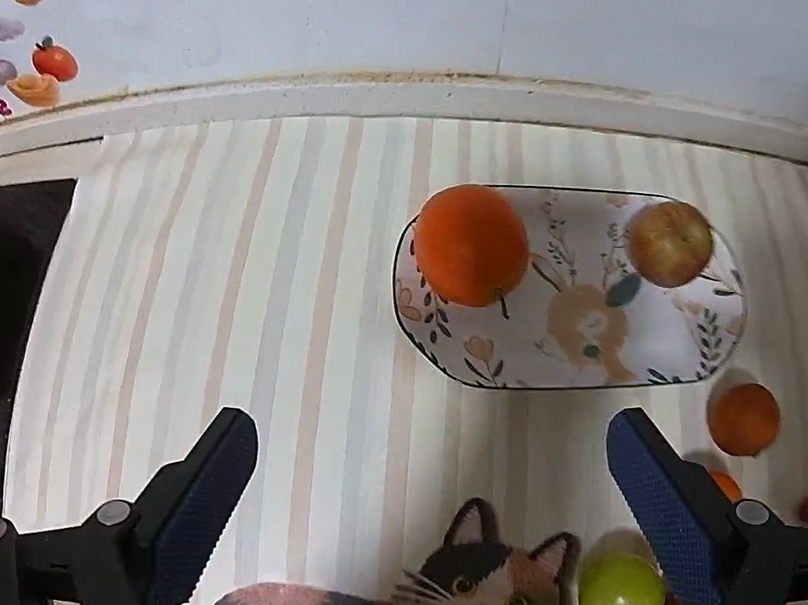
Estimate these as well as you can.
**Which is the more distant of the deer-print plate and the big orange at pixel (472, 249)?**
the deer-print plate

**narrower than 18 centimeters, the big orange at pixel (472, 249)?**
yes

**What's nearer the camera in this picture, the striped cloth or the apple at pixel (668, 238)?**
the apple

